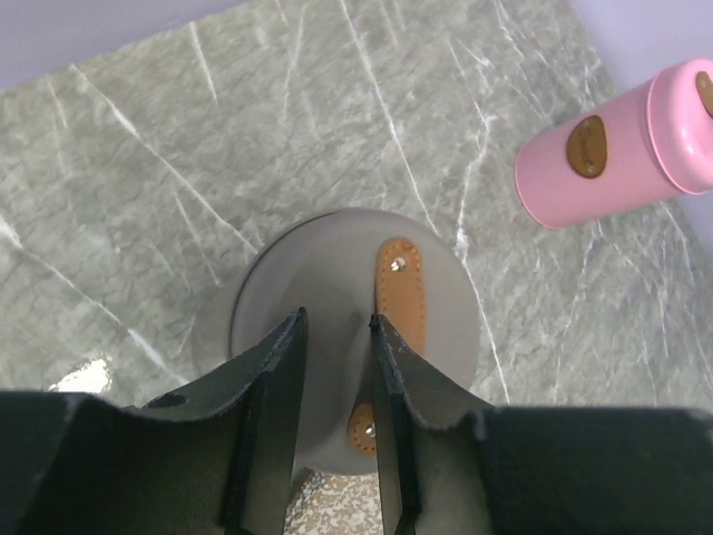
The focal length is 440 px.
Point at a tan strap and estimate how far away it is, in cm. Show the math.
Position in the image: (401, 292)
Opposite edges: (374, 295), (427, 295)
Size in the image = 427 - 374 = 53 px
Actual size ≈ 2.1 cm
Distance = focal length × actual size / size in the image = 440 × 2.1 / 53 = 17.4 cm
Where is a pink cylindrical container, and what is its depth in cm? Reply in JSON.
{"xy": [624, 151], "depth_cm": 36.1}
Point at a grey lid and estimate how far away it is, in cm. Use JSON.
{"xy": [334, 268], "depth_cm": 16.2}
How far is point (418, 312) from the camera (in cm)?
16.9
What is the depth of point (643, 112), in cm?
34.5
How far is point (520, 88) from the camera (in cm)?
49.1
